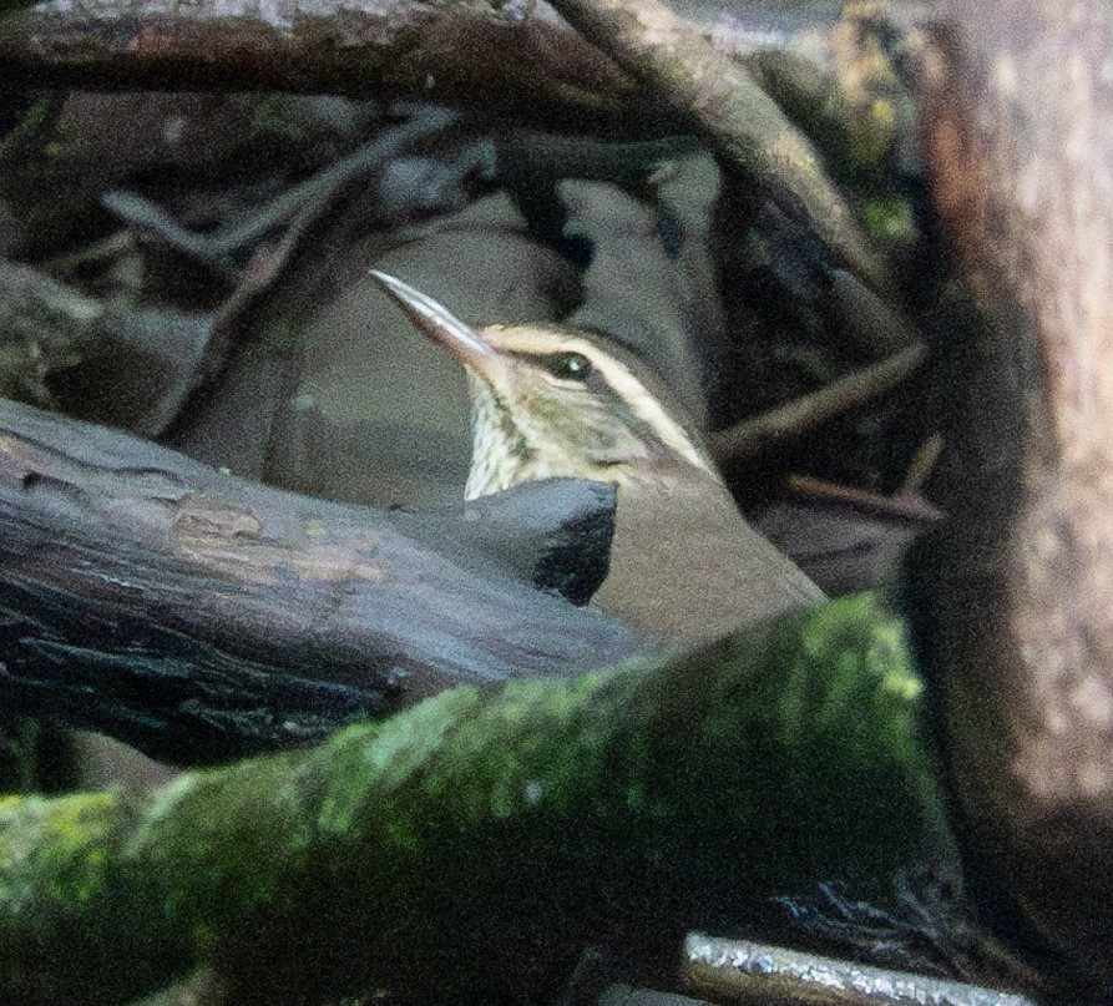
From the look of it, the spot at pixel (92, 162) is 0.268 m from the camera.
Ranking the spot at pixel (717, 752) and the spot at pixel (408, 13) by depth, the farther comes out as the spot at pixel (408, 13).
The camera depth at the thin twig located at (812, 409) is 0.243 m.
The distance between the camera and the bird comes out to 0.240 m.
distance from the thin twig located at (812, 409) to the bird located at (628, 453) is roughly 0.019 m
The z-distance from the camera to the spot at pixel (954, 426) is 0.214 m.
